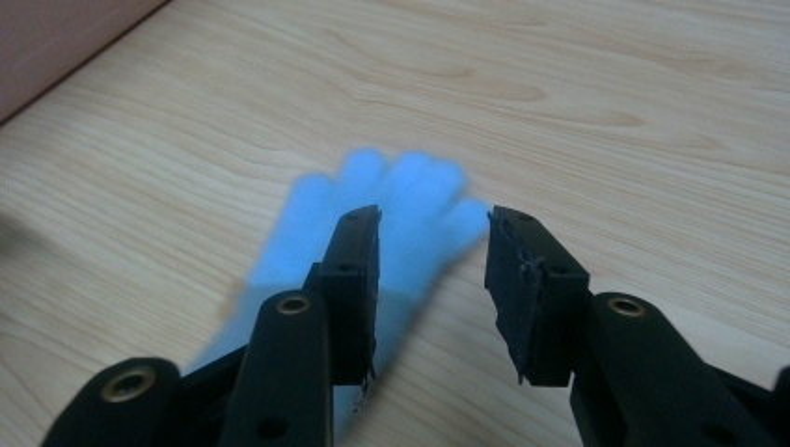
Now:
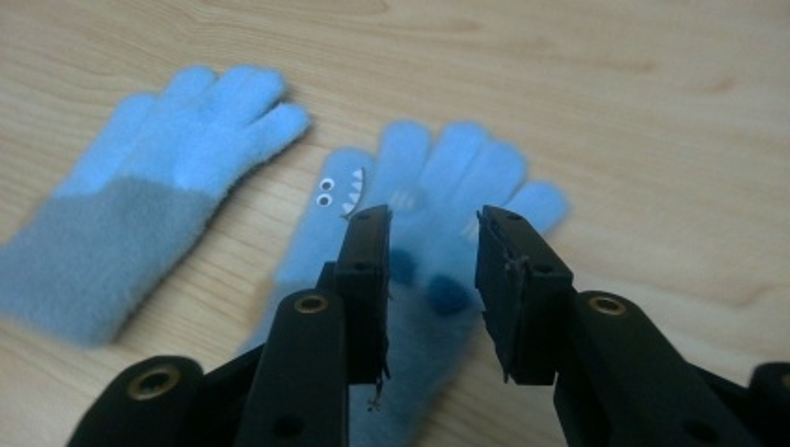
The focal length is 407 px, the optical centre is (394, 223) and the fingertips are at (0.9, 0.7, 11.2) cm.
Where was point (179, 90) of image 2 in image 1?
[354, 174]
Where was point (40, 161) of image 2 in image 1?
[219, 237]
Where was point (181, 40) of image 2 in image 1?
[341, 116]
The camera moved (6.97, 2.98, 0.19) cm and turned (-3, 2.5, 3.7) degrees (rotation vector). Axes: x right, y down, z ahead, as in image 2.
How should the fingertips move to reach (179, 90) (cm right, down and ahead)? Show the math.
Same point in image 1: (354, 174)
Lens distortion: small
With the camera's turn undone = (354, 174) rotated by (3, -2.5, -3.7) degrees = (332, 155)
Disparity in x = 332 − 179 = 153 px
Pixels from centre = 332 − 394 = -62 px
Depth = (focal length × move right − pixels from centre × move ahead) / disparity = (407 × 6.97 − (-62) × 0.19) / 153 = (2836.79 − (-11.78)) / 153 = 2848.57 / 153 = 18.6 cm
Right of the camera = (x − centre x) × depth / focal length = (179 − 394) × 18.6 / 407 = -9.8 cm
Down from the camera = (y − centre y) × depth / focal length = (90 − 223) × 18.6 / 407 = -6.1 cm
From the fingertips = (right, down, depth) − fingertips = (-9.8, -6.1, 18.6) − (0.9, 0.7, 11.2) = (-10.7, -6.8, 7.4) cm
Between the fingers? no
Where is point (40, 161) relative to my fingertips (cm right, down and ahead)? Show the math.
Same point in image 1: (219, 237)
Lens distortion: small
With the camera's turn undone = (219, 237) rotated by (3, -2.5, -3.7) degrees = (198, 228)
Disparity in x = 198 − 40 = 158 px
Pixels from centre = 198 − 394 = -196 px
Depth = (focal length × move right − pixels from centre × move ahead) / disparity = (407 × 6.97 − (-196) × 0.19) / 158 = (2836.79 − (-37.24)) / 158 = 2874.03 / 158 = 18.2 cm
Right of the camera ≈ -16.0 cm
Down from the camera ≈ -2.8 cm
From the fingertips = (right, down, depth) − fingertips = (-16.0, -2.8, 18.2) − (0.9, 0.7, 11.2) = (-16.9, -3.5, 7.0) cm
Between the fingers? no
